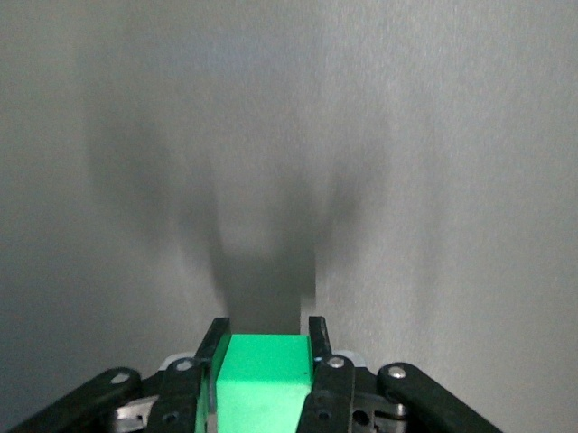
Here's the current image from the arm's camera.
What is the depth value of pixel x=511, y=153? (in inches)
It's about 6.1 inches away.

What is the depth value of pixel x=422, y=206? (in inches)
It's about 6.4 inches away.

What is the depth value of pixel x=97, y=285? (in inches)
It's about 7.3 inches away.

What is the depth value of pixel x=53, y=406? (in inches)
It's about 3.8 inches away.

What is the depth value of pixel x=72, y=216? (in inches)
It's about 7.0 inches away.

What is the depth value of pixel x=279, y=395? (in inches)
It's about 4.9 inches away.

